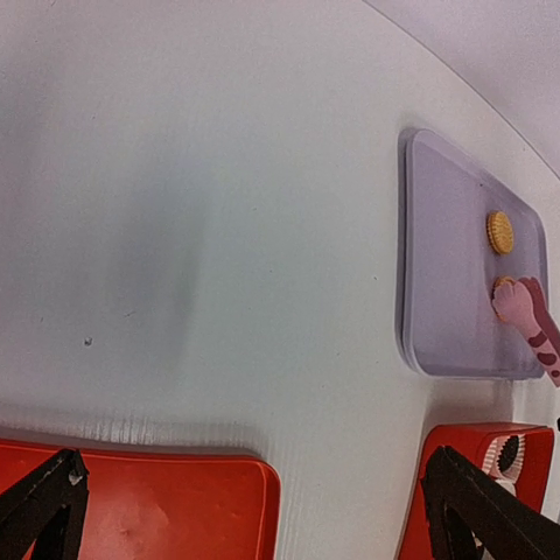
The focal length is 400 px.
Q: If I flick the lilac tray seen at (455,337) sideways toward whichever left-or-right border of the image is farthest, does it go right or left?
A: Left
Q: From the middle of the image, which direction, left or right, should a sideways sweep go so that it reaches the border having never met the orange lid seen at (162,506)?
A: Right
